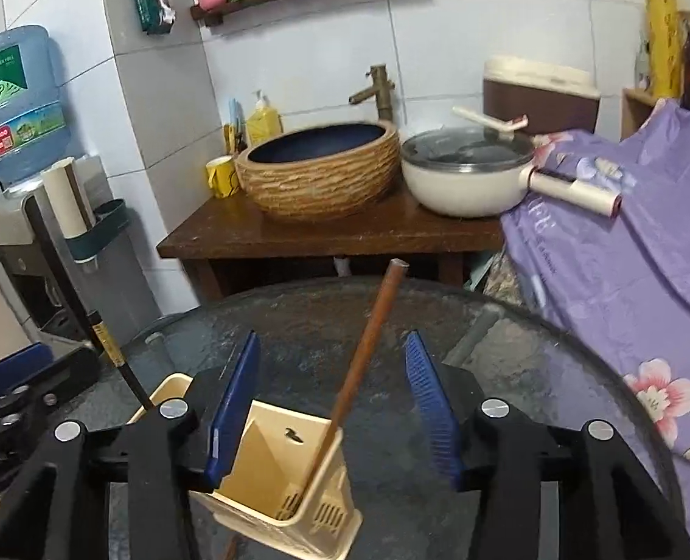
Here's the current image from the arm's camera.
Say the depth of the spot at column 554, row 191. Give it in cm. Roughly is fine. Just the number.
58
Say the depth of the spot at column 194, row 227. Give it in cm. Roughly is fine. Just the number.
91
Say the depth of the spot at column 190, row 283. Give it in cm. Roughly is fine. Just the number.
100
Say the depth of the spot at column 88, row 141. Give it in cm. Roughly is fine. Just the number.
78
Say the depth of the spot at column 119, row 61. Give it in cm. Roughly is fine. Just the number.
66
